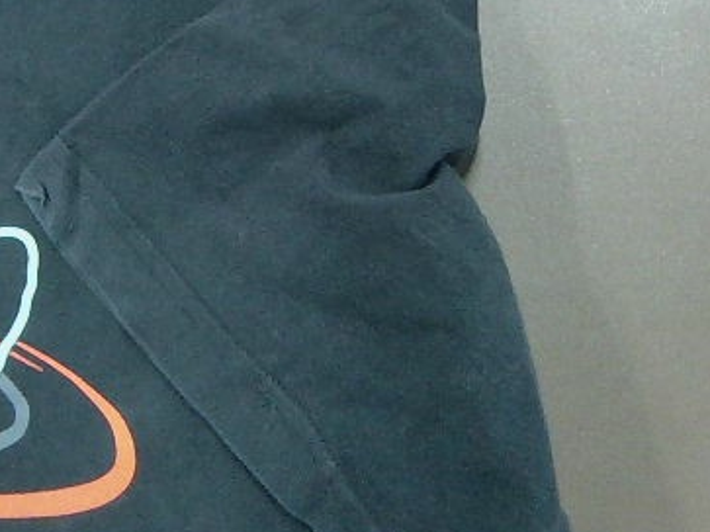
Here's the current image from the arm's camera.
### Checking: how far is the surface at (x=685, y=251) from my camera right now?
10.7in, roughly.

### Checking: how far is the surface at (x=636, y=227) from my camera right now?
10.8in, roughly.

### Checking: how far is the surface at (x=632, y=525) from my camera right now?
10.5in, roughly.

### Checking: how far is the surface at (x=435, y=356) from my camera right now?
10.2in, roughly.

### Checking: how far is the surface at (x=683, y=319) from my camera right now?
10.7in, roughly.

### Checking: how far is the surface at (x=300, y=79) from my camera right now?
11.0in, roughly.

